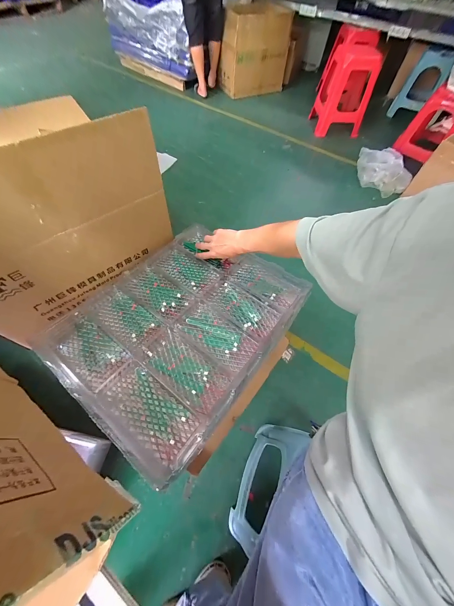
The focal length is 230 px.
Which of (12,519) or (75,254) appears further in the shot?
(75,254)

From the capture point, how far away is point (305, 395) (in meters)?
0.984

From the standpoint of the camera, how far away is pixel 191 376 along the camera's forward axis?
51.5 cm

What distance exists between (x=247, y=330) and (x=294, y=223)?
0.275m

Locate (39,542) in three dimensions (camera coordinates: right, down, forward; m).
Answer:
(-0.089, 0.114, 0.111)

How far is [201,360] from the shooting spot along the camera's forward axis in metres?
0.530

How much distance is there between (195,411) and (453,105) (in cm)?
262.1

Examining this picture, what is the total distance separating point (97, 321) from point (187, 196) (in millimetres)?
1175

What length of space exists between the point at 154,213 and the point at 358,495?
0.719 metres

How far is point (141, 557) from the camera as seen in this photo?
692 millimetres

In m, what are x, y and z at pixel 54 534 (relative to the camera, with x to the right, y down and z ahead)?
(-0.088, 0.118, 0.120)

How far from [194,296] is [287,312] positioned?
9.61 inches

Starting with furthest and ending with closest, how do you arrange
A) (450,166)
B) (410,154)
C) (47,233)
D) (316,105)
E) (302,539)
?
1. (316,105)
2. (410,154)
3. (450,166)
4. (47,233)
5. (302,539)

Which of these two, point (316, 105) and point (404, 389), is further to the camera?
point (316, 105)

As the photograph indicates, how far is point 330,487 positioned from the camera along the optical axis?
33.8 cm

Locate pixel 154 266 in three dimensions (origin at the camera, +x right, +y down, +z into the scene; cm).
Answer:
(-21.2, -10.7, 68.1)

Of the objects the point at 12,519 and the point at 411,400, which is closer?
the point at 12,519

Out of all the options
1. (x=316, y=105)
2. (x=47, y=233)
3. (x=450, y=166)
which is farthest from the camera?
(x=316, y=105)

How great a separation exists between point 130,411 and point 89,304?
0.300 metres

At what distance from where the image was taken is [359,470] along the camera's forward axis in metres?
0.335

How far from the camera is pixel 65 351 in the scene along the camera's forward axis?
0.528 m

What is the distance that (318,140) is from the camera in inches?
82.29

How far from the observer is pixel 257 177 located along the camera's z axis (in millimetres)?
1755
